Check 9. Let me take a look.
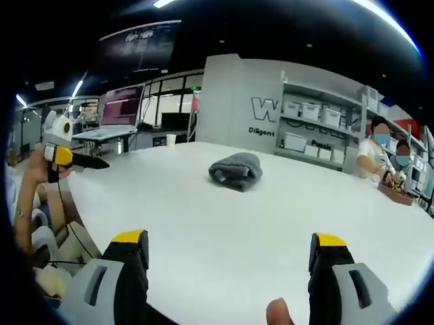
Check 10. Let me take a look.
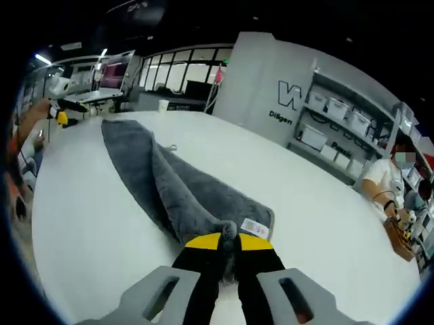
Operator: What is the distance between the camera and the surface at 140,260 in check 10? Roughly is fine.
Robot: 5 in
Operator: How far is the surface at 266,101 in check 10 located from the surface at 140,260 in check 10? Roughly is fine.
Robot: 111 in
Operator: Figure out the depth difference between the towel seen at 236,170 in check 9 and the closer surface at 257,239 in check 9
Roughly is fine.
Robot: 7 in
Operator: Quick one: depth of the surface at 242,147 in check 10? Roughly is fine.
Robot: 26 in
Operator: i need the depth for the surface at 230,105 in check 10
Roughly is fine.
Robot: 106 in
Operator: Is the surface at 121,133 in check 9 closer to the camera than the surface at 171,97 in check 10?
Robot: yes
